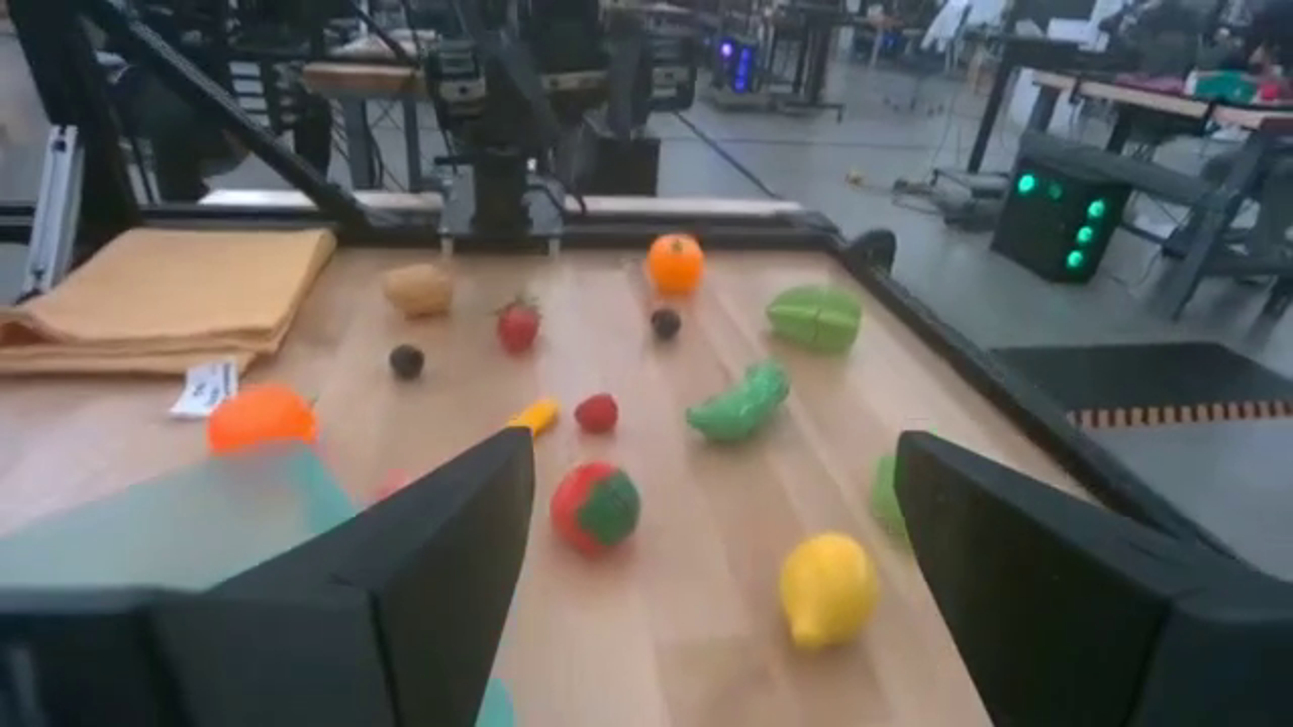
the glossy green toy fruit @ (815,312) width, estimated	0.07 meters
